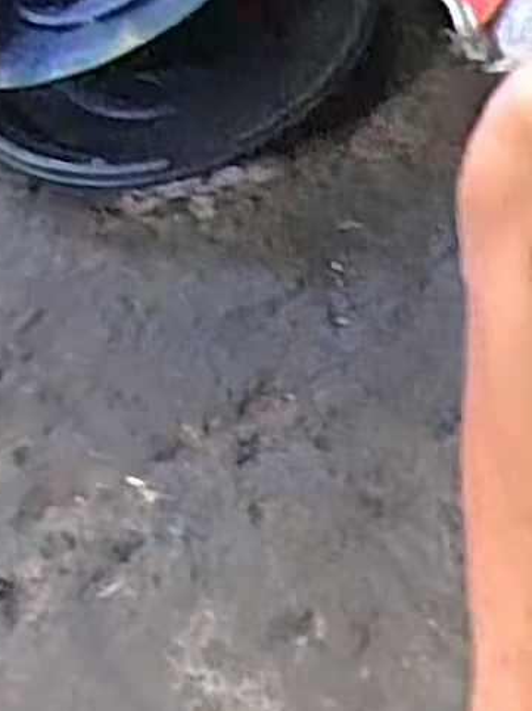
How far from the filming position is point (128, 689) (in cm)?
70.0

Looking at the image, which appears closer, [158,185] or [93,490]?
[93,490]

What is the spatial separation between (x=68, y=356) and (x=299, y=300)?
0.182 m

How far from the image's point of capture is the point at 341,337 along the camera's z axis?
843mm

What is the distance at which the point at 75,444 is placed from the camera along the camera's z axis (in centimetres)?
79.2

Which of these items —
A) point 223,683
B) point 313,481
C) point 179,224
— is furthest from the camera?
point 179,224

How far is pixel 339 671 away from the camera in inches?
27.45

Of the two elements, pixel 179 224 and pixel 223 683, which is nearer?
pixel 223 683

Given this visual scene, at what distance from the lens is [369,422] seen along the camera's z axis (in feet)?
2.600

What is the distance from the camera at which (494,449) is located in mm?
528

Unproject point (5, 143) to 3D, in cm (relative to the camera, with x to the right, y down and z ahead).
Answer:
(-21.2, -17.2, 89.8)

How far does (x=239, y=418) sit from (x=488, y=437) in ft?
0.984

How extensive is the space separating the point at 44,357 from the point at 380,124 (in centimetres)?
34.0

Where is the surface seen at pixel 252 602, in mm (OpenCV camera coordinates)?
(-8, 160, 720)

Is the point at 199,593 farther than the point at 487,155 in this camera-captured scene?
Yes

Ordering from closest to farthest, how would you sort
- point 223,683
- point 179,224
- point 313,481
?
point 223,683, point 313,481, point 179,224

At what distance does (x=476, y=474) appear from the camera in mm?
547

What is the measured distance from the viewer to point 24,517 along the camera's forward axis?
0.759 meters

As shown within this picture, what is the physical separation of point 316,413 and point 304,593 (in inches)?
5.45

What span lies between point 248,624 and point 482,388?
0.267 metres

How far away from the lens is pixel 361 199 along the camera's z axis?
903 mm

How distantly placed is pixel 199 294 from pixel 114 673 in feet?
0.972

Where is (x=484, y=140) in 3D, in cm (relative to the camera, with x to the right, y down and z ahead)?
(10.1, -10.0, 50.4)
